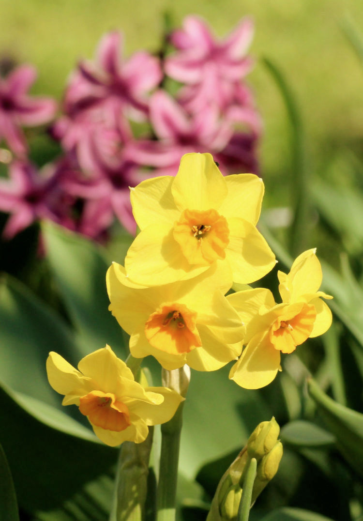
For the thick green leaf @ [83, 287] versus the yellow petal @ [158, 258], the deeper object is the thick green leaf.
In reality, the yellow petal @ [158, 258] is two centimetres wide.
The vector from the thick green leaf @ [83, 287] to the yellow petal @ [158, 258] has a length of eleven centimetres.
